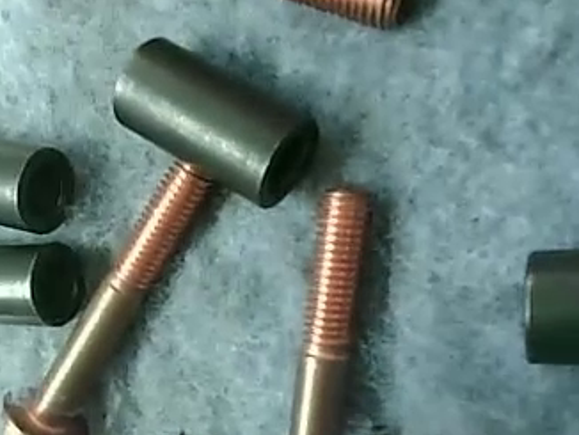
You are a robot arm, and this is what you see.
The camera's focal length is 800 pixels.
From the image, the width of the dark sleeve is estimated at 0.6 inches.
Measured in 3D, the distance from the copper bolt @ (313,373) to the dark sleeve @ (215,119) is 1.9 inches.
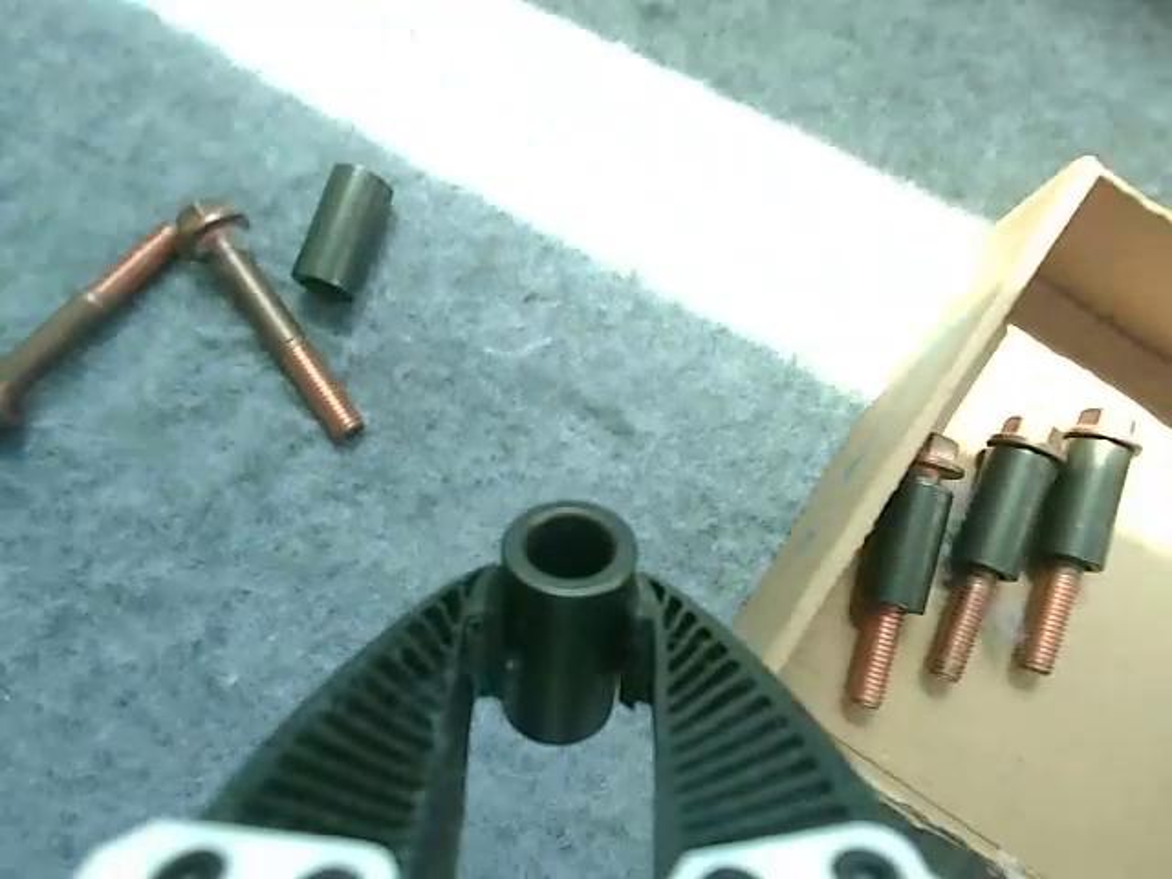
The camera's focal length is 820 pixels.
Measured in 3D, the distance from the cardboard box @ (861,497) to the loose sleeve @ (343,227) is 6.0 inches.
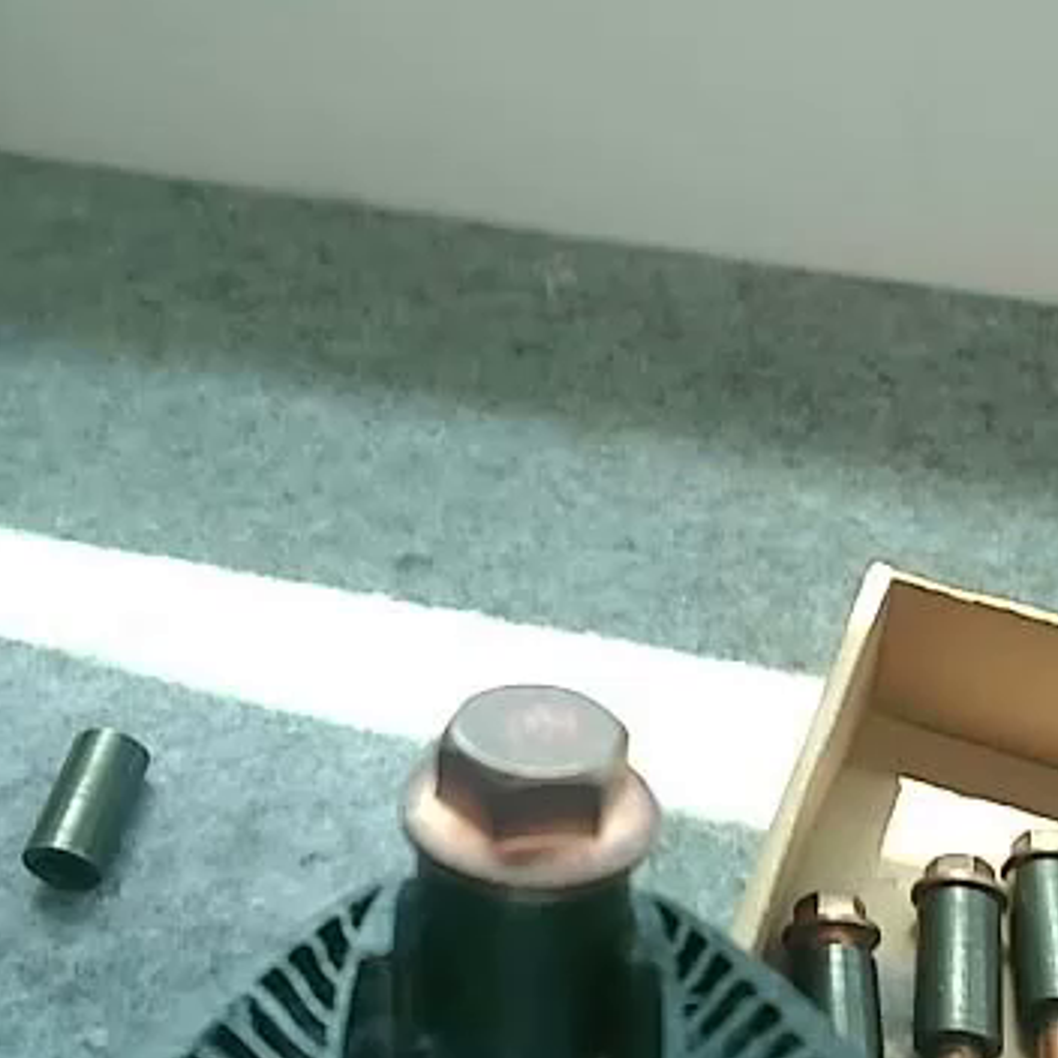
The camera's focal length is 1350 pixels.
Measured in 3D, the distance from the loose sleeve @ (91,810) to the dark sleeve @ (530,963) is 8.8 inches.
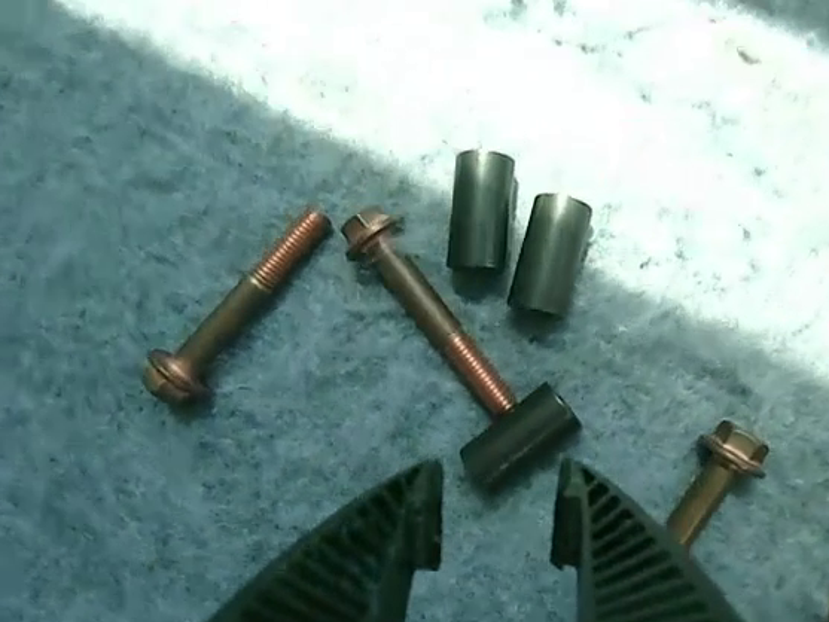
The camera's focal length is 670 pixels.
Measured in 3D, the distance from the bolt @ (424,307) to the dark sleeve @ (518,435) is 1.9 inches.
